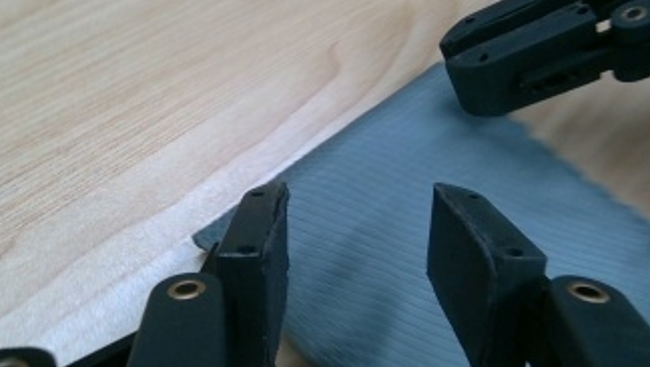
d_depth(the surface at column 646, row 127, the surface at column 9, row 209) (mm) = 65
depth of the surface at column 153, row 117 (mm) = 152
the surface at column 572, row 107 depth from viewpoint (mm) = 190
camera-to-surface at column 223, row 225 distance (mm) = 131
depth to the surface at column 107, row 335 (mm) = 112
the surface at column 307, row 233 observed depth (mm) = 125
